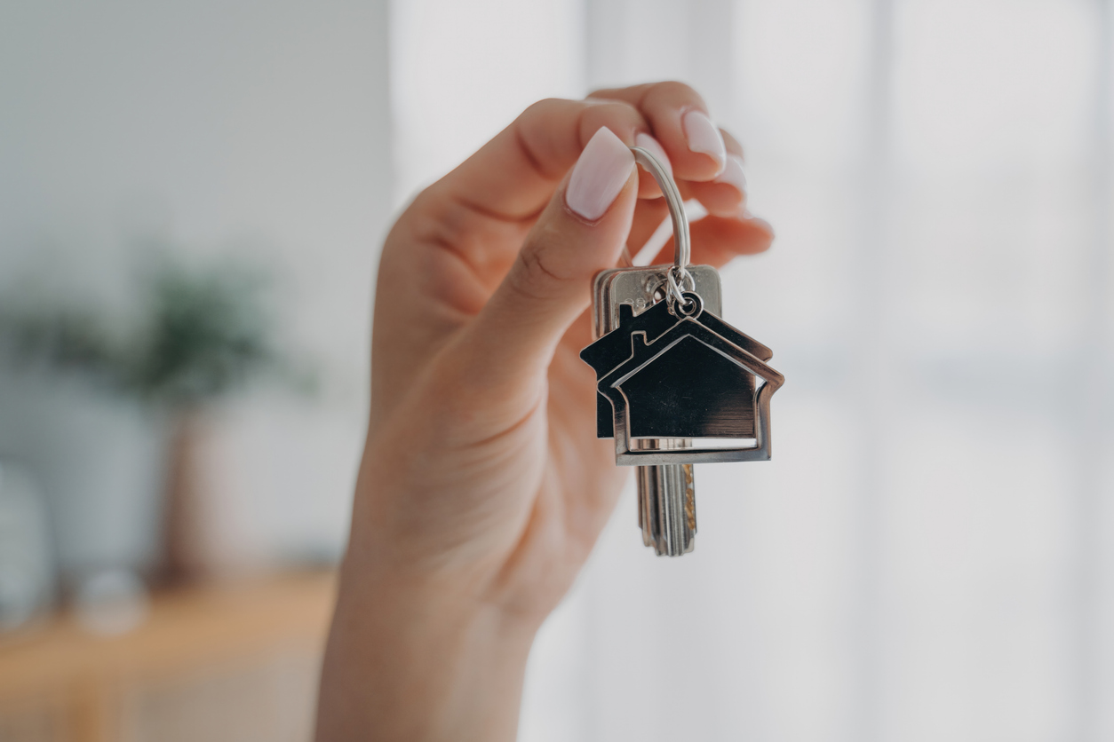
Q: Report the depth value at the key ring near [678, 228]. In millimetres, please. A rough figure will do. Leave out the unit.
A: 199
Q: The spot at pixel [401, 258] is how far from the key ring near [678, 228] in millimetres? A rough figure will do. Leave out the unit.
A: 111
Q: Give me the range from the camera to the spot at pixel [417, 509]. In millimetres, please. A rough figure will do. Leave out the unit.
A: 267
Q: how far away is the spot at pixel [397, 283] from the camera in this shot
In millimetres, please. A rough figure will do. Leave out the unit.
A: 284
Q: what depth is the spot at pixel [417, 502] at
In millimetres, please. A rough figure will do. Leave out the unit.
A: 267
